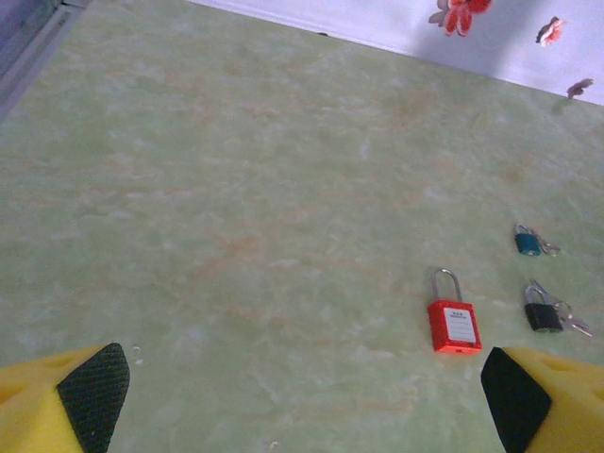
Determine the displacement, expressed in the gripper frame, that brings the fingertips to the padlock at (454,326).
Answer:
right 13.6 cm, down 17.5 cm, forward 18.7 cm
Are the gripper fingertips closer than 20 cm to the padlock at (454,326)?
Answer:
no
